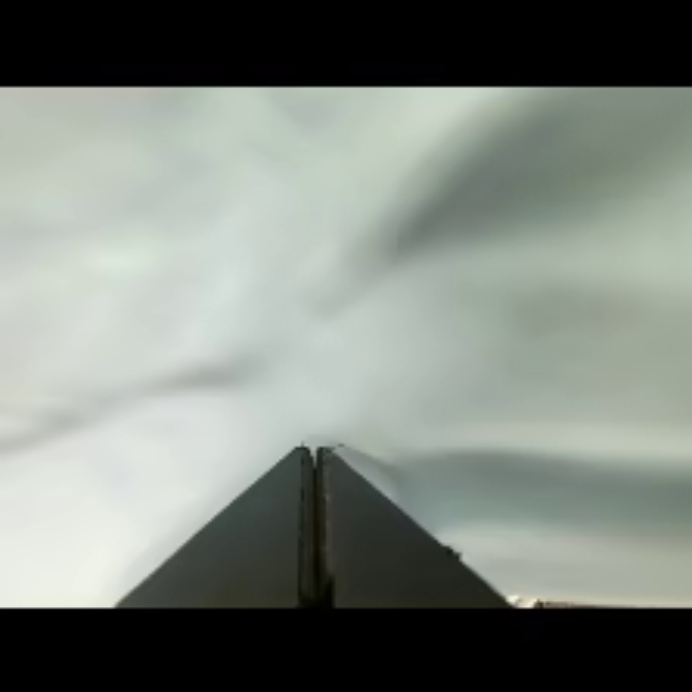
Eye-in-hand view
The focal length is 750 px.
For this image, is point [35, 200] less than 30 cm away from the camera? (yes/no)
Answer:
Yes
